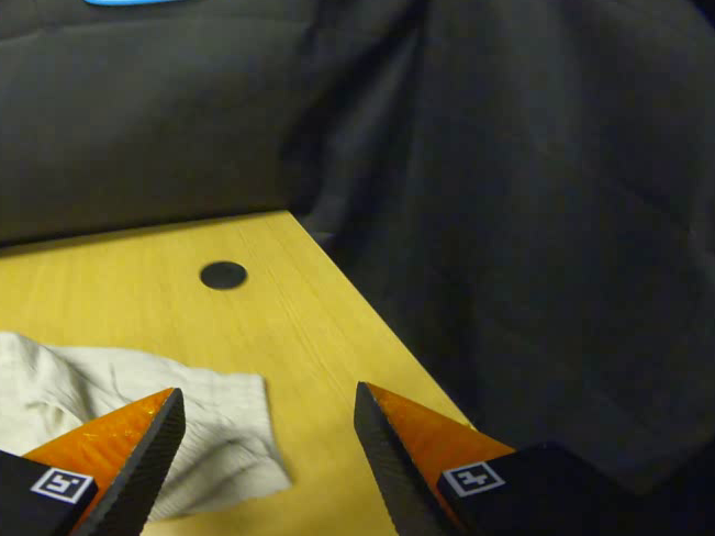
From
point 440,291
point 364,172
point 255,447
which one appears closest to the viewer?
point 255,447

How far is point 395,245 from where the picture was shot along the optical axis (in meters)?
0.583

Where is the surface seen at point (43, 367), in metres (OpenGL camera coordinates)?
(-0.230, -0.095, -0.176)

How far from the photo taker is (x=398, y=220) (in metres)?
0.561

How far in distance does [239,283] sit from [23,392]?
0.778ft

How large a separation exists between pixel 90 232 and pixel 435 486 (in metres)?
0.416

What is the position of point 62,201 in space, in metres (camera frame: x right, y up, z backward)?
(-0.295, 0.076, -0.255)

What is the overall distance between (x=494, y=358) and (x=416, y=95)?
464mm

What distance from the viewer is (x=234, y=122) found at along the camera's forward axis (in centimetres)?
32.2

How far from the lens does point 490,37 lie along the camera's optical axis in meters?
0.368

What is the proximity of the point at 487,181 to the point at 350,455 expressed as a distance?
419mm

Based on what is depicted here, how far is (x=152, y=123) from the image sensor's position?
0.267 meters

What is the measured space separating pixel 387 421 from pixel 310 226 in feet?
1.331

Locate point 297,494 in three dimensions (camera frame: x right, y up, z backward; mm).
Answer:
(-27, -169, -182)

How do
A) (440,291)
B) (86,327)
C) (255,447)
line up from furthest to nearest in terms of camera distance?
(440,291) > (86,327) > (255,447)

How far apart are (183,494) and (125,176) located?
33.0 centimetres

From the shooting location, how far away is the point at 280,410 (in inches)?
9.24

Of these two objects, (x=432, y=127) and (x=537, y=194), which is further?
(x=432, y=127)

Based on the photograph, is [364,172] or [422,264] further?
[422,264]

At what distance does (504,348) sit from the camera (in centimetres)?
50.2

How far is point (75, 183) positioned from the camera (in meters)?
0.254

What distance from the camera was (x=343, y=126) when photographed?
41.4cm

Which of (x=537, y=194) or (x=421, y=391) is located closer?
(x=421, y=391)
